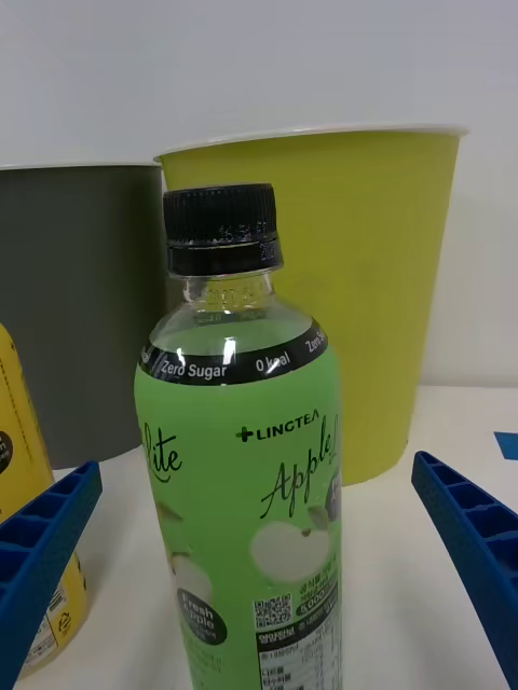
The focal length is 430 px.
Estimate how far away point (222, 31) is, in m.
0.343
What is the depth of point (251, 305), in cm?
11.3
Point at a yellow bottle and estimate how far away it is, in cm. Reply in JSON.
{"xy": [16, 474], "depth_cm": 17.3}
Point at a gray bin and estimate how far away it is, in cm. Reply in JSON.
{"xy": [76, 312], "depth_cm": 30.1}
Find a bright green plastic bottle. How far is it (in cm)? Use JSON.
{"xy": [240, 507], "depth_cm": 11.1}
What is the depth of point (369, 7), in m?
0.318
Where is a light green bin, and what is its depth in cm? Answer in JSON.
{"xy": [366, 280], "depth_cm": 23.8}
